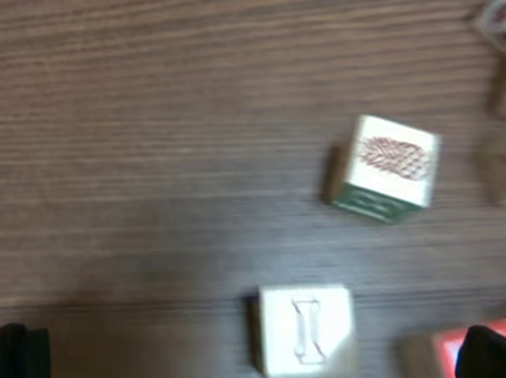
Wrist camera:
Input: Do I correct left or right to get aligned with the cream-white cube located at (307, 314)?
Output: right
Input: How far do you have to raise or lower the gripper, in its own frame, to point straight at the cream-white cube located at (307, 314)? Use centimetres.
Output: down 2.4 cm
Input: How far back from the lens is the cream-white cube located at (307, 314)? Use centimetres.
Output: 14.1 cm
